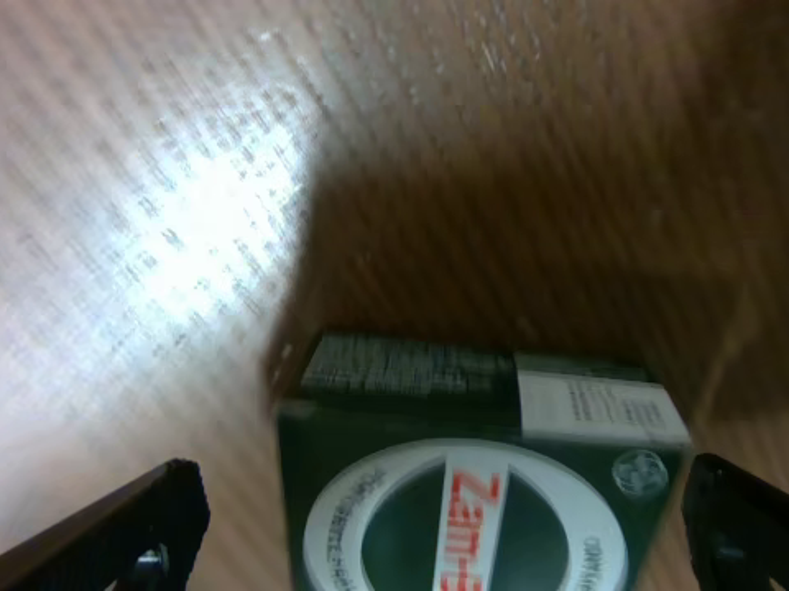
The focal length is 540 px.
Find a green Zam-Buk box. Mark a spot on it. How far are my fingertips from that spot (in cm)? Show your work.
Where the fingertips would meet: at (425, 485), depth: about 9.5 cm
Green Zam-Buk box: at (480, 465), depth: about 8.1 cm
Ahead = object depth - fingertip depth = 8.1 - 9.5 = -1.4 cm
Right of the fingertips: about 0.8 cm
Down from the fingertips: about -0.8 cm
Straight-line distance = sqrt(ahead^2 + right^2 + down^2) = sqrt((-1.4)^2 + 0.8^2 + (-0.8)^2) = 1.8 cm
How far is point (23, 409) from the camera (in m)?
0.12
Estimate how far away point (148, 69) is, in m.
0.08
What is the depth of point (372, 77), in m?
0.08
